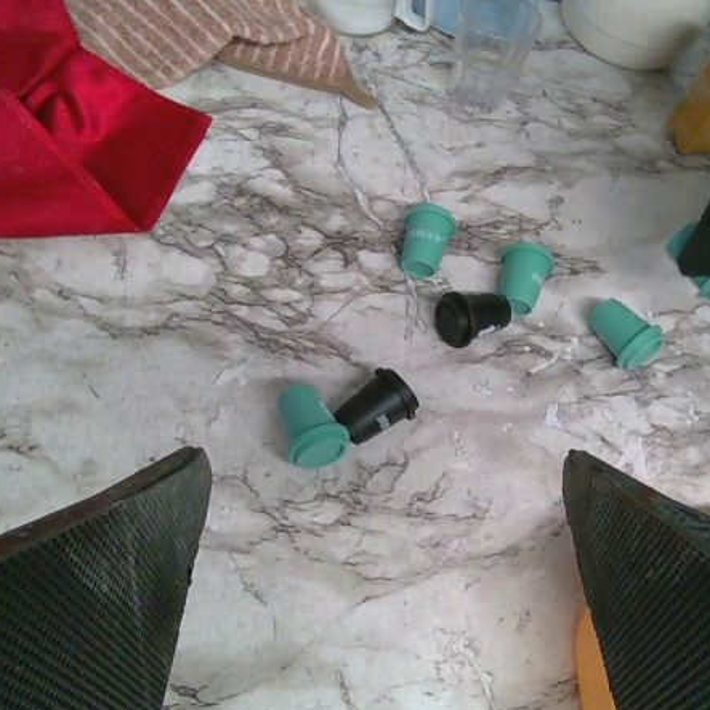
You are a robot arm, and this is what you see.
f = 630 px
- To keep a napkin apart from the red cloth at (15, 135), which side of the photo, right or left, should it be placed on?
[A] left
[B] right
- B
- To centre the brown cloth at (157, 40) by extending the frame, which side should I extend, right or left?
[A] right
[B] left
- B
